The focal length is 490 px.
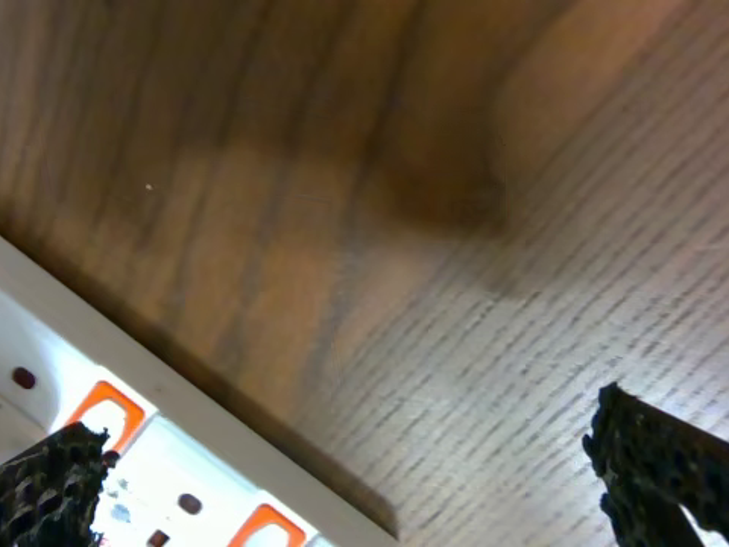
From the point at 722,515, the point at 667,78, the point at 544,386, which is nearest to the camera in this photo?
the point at 722,515

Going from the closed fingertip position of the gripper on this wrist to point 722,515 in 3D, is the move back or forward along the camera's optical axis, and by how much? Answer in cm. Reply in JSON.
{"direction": "back", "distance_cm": 2.9}

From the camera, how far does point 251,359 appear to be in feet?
0.477

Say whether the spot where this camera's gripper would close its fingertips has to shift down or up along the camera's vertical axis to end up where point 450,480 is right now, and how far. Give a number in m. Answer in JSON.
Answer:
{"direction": "down", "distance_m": 0.027}

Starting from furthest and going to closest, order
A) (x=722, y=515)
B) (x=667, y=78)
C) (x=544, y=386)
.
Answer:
(x=544, y=386) → (x=667, y=78) → (x=722, y=515)

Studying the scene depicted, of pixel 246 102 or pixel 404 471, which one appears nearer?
pixel 246 102

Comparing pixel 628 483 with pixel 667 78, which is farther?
pixel 667 78

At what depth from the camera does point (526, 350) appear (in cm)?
13.4

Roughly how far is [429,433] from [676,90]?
0.346 ft

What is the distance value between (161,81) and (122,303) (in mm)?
66

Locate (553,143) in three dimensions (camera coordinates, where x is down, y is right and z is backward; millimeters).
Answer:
(-31, 44, -120)

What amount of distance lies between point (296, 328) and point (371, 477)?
53mm

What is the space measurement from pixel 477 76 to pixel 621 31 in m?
0.031

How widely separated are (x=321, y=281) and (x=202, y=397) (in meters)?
0.050

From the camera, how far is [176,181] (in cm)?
13.2

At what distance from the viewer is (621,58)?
0.113 m

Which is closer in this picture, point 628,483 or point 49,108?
point 628,483

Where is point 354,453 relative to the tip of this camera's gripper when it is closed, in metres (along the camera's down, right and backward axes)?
(0.020, 0.004, -0.056)

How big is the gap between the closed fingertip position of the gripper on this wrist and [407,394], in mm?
52

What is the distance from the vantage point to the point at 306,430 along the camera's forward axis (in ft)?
0.492

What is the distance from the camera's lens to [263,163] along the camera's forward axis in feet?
0.421

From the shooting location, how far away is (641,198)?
0.395 ft

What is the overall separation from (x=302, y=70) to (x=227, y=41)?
0.021m

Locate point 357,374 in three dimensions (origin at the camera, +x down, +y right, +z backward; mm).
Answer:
(29, -2, -143)

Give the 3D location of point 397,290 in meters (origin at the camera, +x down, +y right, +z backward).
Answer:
(0.005, 0.009, -0.134)

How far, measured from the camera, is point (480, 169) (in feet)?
0.403

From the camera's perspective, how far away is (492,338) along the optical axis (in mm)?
134
